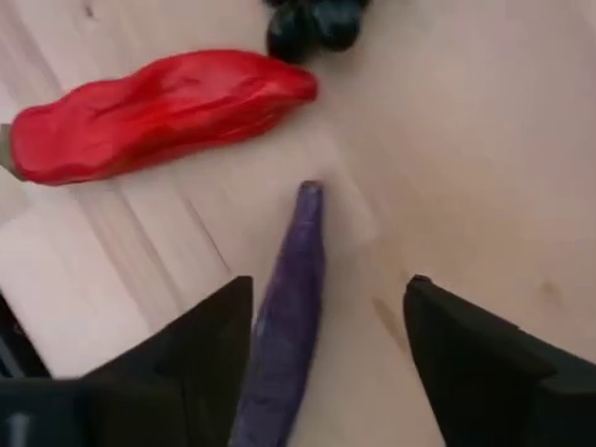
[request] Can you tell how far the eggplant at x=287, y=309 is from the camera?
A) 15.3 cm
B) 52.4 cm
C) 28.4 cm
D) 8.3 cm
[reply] A) 15.3 cm
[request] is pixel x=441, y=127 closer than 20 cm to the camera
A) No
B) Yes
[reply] B) Yes
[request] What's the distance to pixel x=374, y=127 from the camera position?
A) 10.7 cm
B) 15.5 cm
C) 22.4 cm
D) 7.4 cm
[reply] B) 15.5 cm
